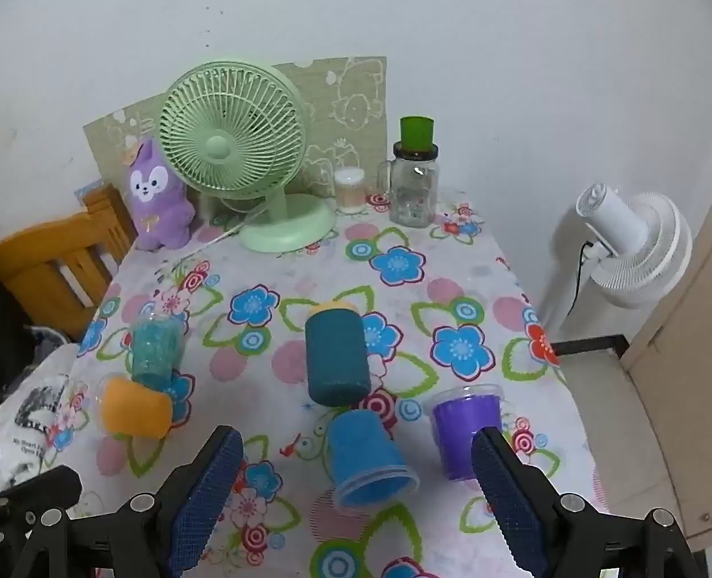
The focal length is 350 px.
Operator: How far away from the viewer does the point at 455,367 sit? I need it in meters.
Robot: Depth: 0.391 meters.
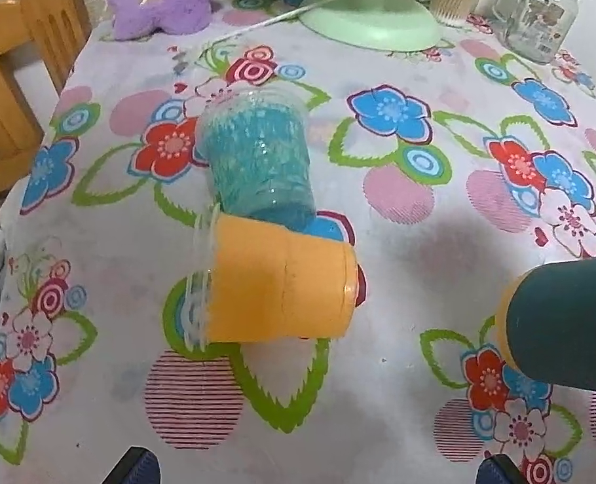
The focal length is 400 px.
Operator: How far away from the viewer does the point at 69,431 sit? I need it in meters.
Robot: Depth: 0.192 meters.
